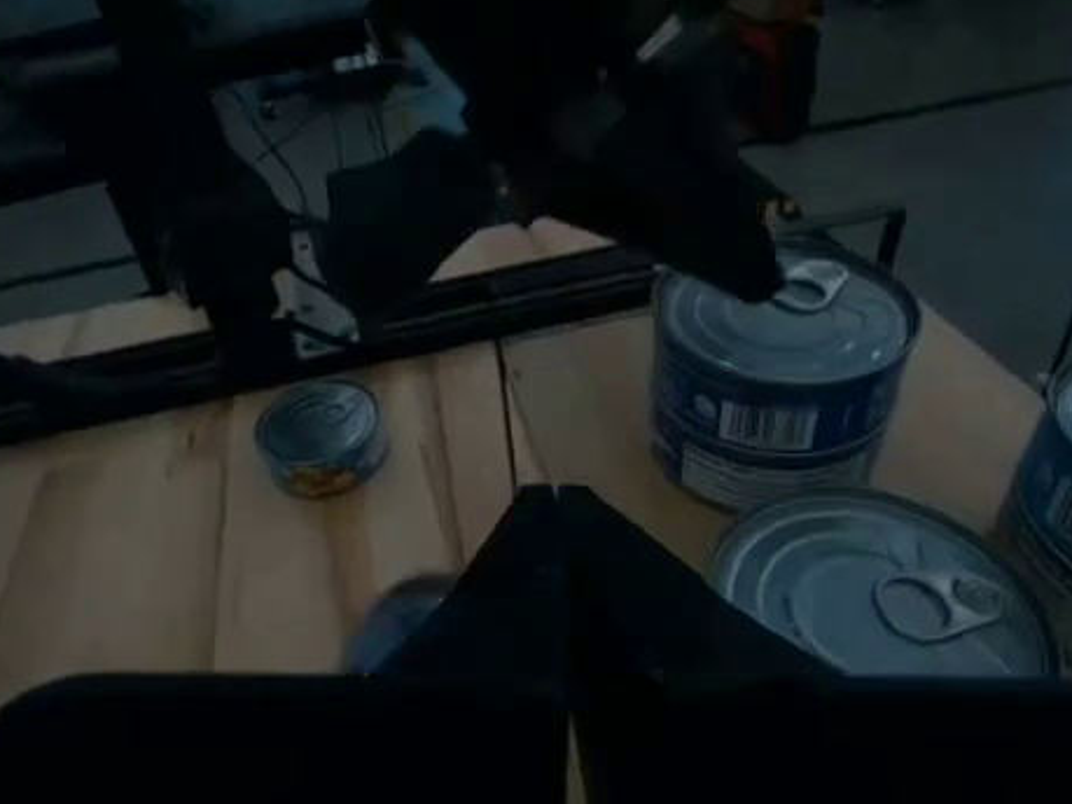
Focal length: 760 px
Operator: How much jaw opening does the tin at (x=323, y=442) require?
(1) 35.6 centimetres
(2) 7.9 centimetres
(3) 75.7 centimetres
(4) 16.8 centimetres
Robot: (2) 7.9 centimetres
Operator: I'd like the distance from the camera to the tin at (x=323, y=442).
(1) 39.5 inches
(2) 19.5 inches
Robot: (2) 19.5 inches
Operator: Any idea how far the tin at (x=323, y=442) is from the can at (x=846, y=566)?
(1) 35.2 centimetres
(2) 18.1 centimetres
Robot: (1) 35.2 centimetres
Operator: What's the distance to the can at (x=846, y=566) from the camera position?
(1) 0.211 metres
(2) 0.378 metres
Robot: (1) 0.211 metres
